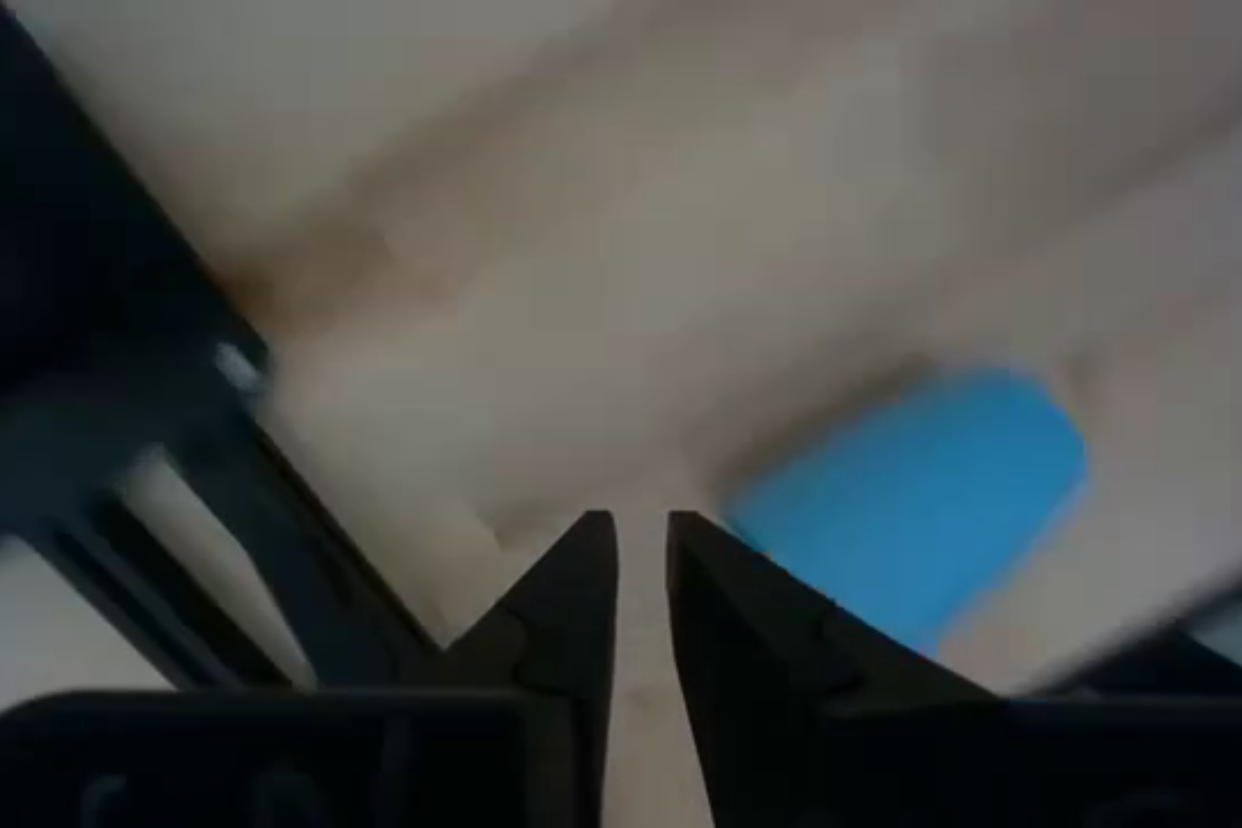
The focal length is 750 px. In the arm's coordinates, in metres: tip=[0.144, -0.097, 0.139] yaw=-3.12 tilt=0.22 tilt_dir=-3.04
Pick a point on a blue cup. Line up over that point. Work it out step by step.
Blue cup: pixel (914, 493)
Spot straight below the gripper: (508, 336)
Error right in the image: about 0.124 m
Error up in the image: about -0.047 m
Image right, in the arm's axes = (cos(yaw), sin(yaw)) = (cos(-3.12), sin(-3.12)) = (-1.000, -0.022)
Image up, in the arm's axes = (-sin(yaw), cos(yaw)) = (0.022, -1.000)
Move = error right * image right + error up * image up = 0.124 * (-1.000, -0.022) + (-0.047) * (0.022, -1.000) = (-0.125, 0.044) m
Target = tip + move = (0.144, -0.097) + (-0.125, 0.044) = (0.019, -0.053) m
Distance to move = sqrt((-0.125)^2 + 0.044^2) = 0.133 m
Lined up before moving (within 0.02 m)? 0.133 >= 0.02, so no
